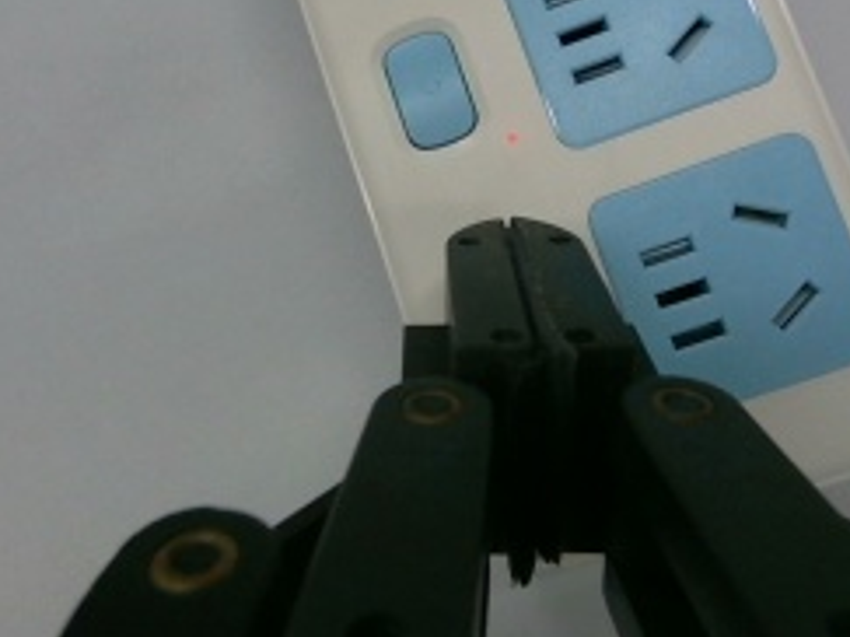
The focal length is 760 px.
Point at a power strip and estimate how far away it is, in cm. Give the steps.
Position in the image: (568, 75)
Endpoints: (369, 203), (807, 57)
Apparent size = √((807 - 369)² + (203 - 57)²) = 462 px
Physical size ≈ 6.9 cm
Depth = focal length × physical size / apparent size = 760 × 6.9 / 462 = 11.4 cm
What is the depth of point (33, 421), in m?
0.153
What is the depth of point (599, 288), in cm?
8.3
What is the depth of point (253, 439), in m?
0.146
